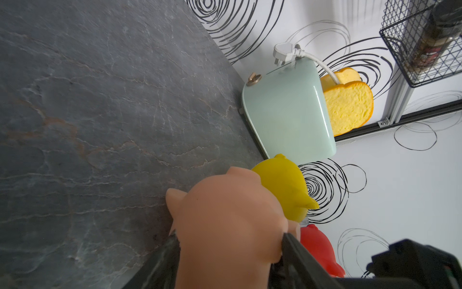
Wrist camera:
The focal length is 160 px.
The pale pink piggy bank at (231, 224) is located 0.7 centimeters from the end effector's fingertips.
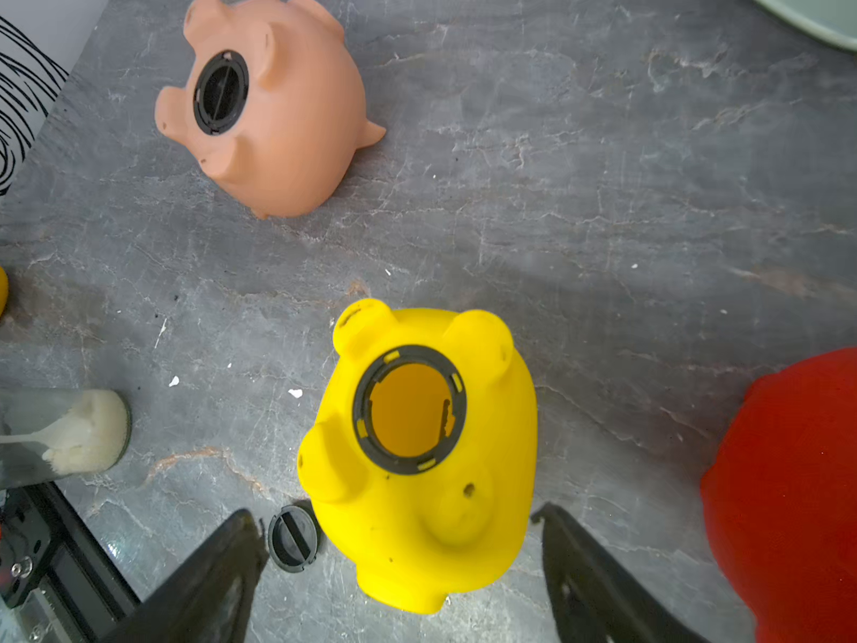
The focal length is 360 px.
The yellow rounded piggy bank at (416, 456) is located 3.8 centimeters from the end effector's fingertips.
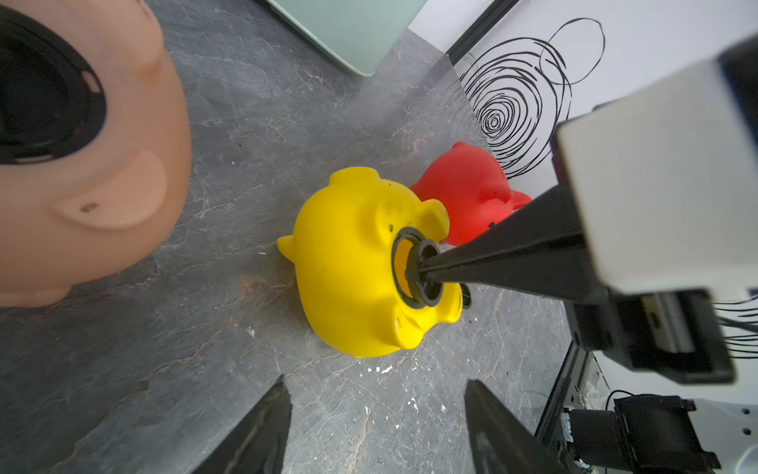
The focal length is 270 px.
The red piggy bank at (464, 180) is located 24.5 centimeters from the end effector's fingertips.
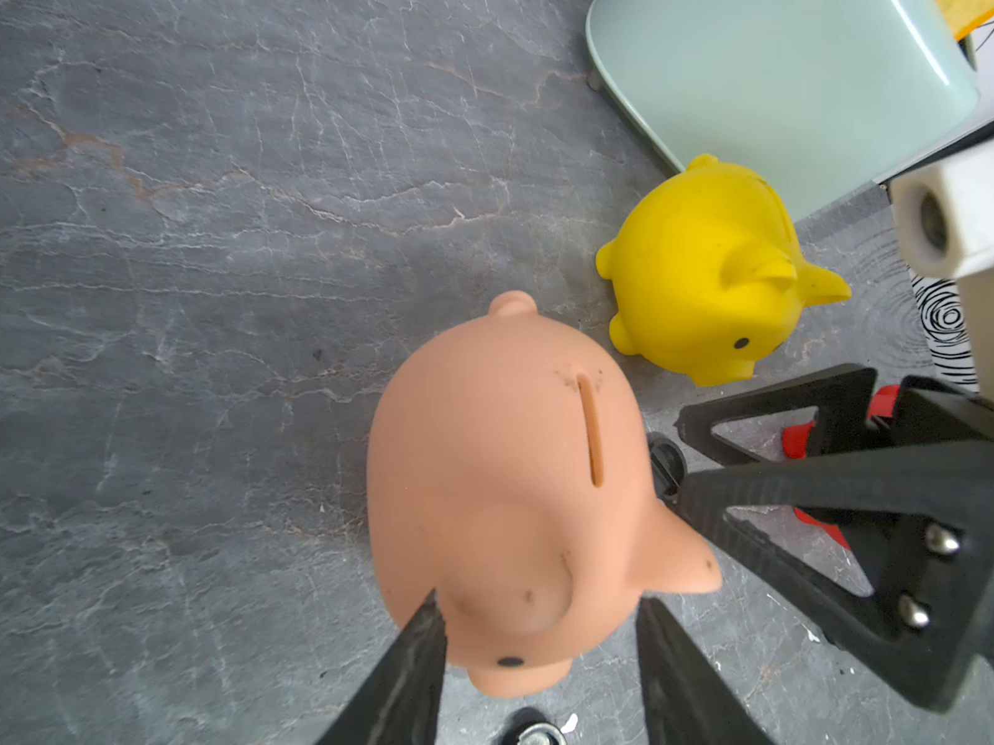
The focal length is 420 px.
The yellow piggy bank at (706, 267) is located 17.5 centimeters from the end effector's fingertips.
